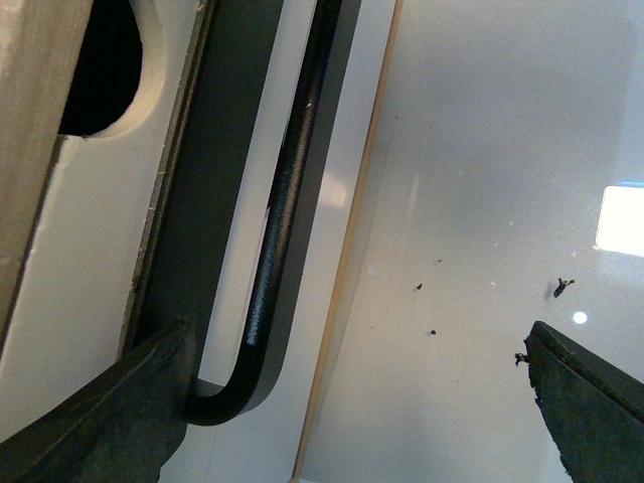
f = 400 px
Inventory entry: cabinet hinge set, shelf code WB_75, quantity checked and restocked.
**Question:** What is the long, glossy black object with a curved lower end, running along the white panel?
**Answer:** It looks like a black handle.

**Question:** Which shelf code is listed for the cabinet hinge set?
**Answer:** WB_75

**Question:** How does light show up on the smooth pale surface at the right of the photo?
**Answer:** It makes bright, glaring reflections on the glossy surface.

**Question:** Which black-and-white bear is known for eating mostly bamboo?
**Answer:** The giant panda

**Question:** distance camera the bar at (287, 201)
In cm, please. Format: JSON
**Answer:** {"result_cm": 9.3}

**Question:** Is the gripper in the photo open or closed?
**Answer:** Open

